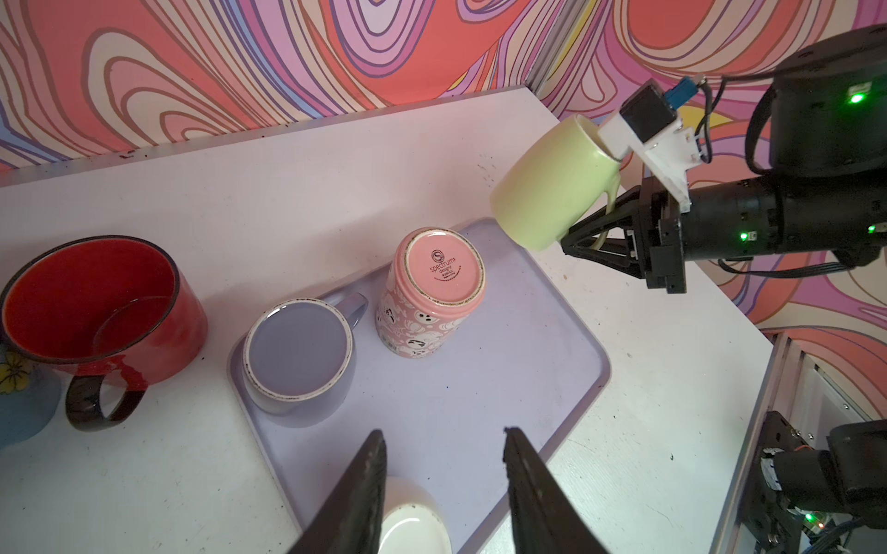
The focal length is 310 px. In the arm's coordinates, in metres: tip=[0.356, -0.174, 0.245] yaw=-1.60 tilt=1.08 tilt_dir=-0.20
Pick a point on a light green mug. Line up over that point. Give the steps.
Light green mug: at (547, 192)
Where the gripper would land: (363, 478)
Gap right in the image ≈ 0.117 m
Gap up in the image ≈ 0.201 m
Image right, in the arm's axes = (cos(yaw), sin(yaw)) = (cos(-1.60), sin(-1.60)) = (-0.029, -1.000)
Image up, in the arm's axes = (-sin(yaw), cos(yaw)) = (1.000, -0.029)
Move = gap right × image right + gap up × image up = 0.117 × (-0.029, -1.000) + 0.201 × (1.000, -0.029) = (0.198, -0.123) m
New position = tip + move = (0.356, -0.174) + (0.198, -0.123) = (0.554, -0.297) m
Length of the move = √(0.198² + (-0.123)²) = 0.233 m
Lined up to begin with (within 0.02 m)? 0.233 ≥ 0.02, so no
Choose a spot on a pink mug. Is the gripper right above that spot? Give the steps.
Pink mug: at (432, 306)
Where the gripper would land: (363, 478)
Gap right in the image ≈ 0.028 m
Gap up in the image ≈ 0.107 m
Image right, in the arm's axes = (cos(yaw), sin(yaw)) = (cos(-1.60), sin(-1.60)) = (-0.029, -1.000)
Image up, in the arm's axes = (-sin(yaw), cos(yaw)) = (1.000, -0.029)
Move = gap right × image right + gap up × image up = 0.028 × (-0.029, -1.000) + 0.107 × (1.000, -0.029) = (0.106, -0.031) m
New position = tip + move = (0.356, -0.174) + (0.106, -0.031) = (0.462, -0.205) m
Length of the move = √(0.106² + (-0.031)²) = 0.110 m
Lined up (within 0.02 m)? 0.110 ≥ 0.02, so no
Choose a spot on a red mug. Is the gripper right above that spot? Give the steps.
Red mug: at (96, 306)
Where the gripper would land: (363, 478)
Gap right in the image ≈ -0.231 m
Gap up in the image ≈ 0.110 m
Image right, in the arm's axes = (cos(yaw), sin(yaw)) = (cos(-1.60), sin(-1.60)) = (-0.029, -1.000)
Image up, in the arm's axes = (-sin(yaw), cos(yaw)) = (1.000, -0.029)
Move = gap right × image right + gap up × image up = -0.231 × (-0.029, -1.000) + 0.110 × (1.000, -0.029) = (0.117, 0.228) m
New position = tip + move = (0.356, -0.174) + (0.117, 0.228) = (0.473, 0.054) m
Length of the move = √(0.117² + 0.228²) = 0.256 m
Lined up (within 0.02 m)? 0.256 ≥ 0.02, so no
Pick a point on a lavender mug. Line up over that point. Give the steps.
Lavender mug: at (297, 355)
Where the gripper would land: (363, 478)
Gap right in the image ≈ -0.066 m
Gap up in the image ≈ 0.070 m
Image right, in the arm's axes = (cos(yaw), sin(yaw)) = (cos(-1.60), sin(-1.60)) = (-0.029, -1.000)
Image up, in the arm's axes = (-sin(yaw), cos(yaw)) = (1.000, -0.029)
Move = gap right × image right + gap up × image up = -0.066 × (-0.029, -1.000) + 0.070 × (1.000, -0.029) = (0.072, 0.064) m
New position = tip + move = (0.356, -0.174) + (0.072, 0.064) = (0.428, -0.110) m
Length of the move = √(0.072² + 0.064²) = 0.096 m
Lined up to begin with (within 0.02 m)? 0.096 ≥ 0.02, so no
